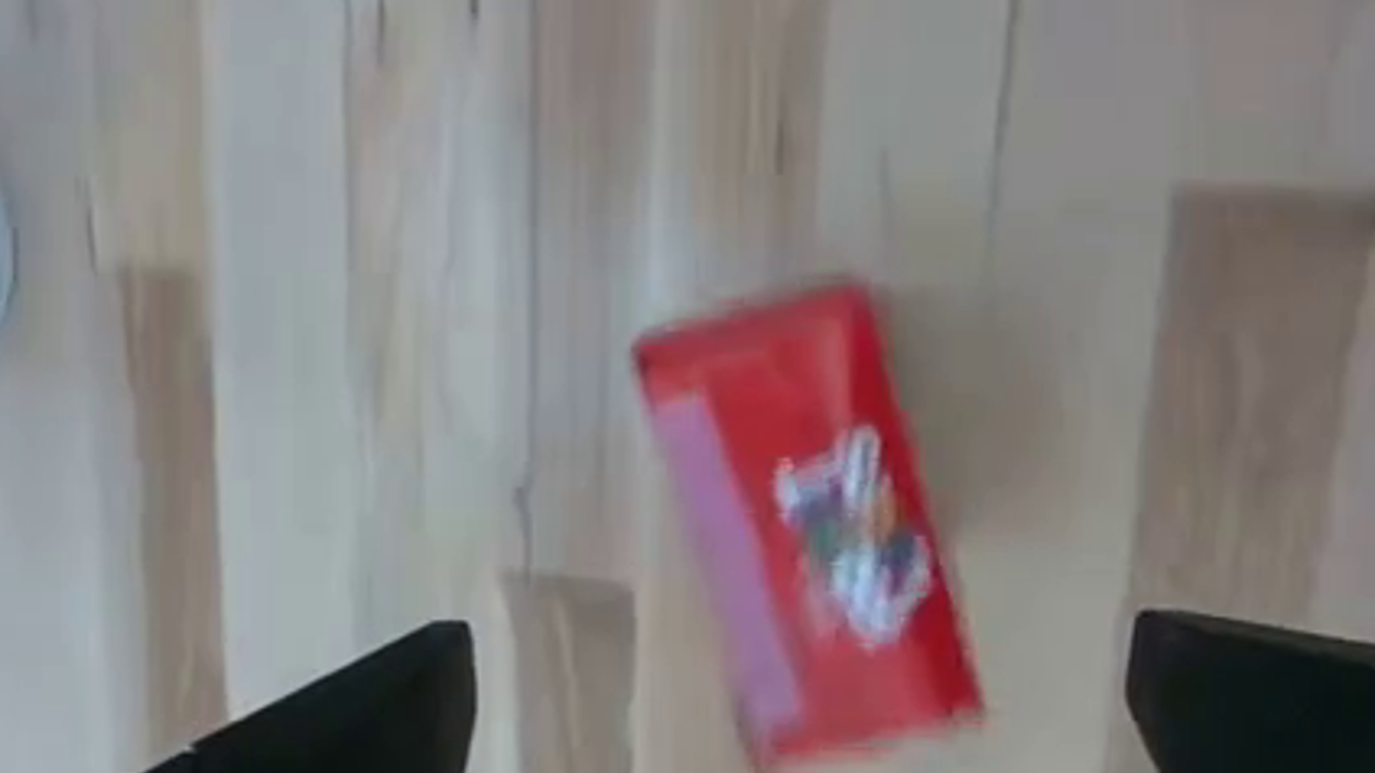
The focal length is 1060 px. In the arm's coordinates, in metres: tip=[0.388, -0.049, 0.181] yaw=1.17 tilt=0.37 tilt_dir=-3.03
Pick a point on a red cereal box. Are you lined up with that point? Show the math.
Red cereal box: pixel (811, 524)
Going straight down, the gripper lands at: (841, 581)
Error right in the image ≈ -0.005 m
Error up in the image ≈ 0.010 m
Image right, in the arm's axes = (cos(yaw), sin(yaw)) = (cos(1.17), sin(1.17)) = (0.390, 0.921)
Image up, in the arm's axes = (-sin(yaw), cos(yaw)) = (-0.921, 0.390)
Move = error right · image right + error up · image up = -0.005 · (0.390, 0.921) + 0.010 · (-0.921, 0.390) = (-0.011, -0.001) m
New position = tip + move = (0.388, -0.049) + (-0.011, -0.001) = (0.377, -0.050) m
Distance to move = √((-0.011)² + (-0.001)²) = 0.011 m
Lined up (within 0.02 m)? 0.011 < 0.02, so yes
